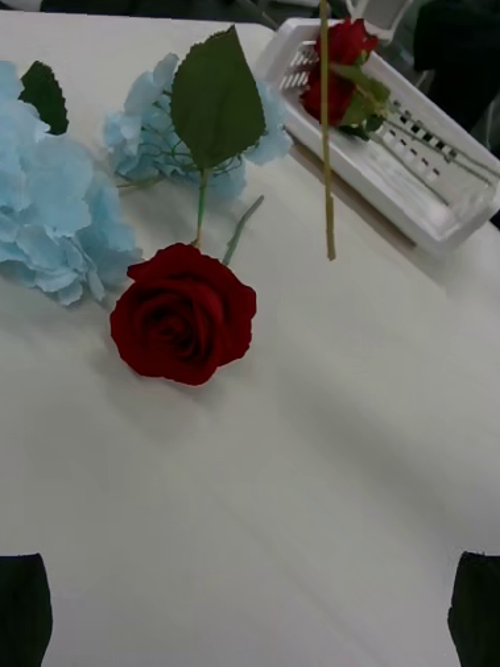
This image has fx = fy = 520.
Out of the spot at pixel 409,653 and the spot at pixel 277,398, which one is the farther away? Return JSON.
Answer:
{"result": "spot at pixel 277,398"}
What's the camera's distance to the spot at pixel 383,459? (in millimeters) Return JSON.
Answer:
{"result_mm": 422}
Does the spot at pixel 428,104 lie farther from the camera than the spot at pixel 98,81? Return JSON.
Answer:
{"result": true}
Checking: how far is the spot at pixel 131,124 from the spot at pixel 472,344? (in millimeters) Return JSON.
Answer:
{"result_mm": 465}
